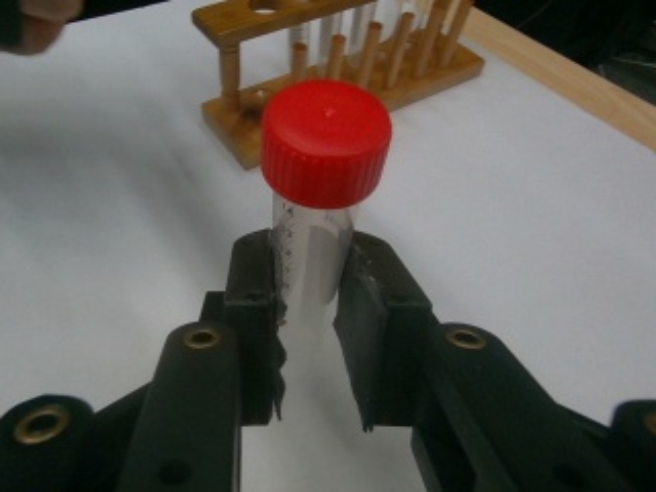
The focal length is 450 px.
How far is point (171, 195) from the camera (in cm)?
29.5
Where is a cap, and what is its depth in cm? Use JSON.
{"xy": [326, 121], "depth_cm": 6.2}
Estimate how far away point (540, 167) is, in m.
0.322
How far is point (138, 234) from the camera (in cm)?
27.5
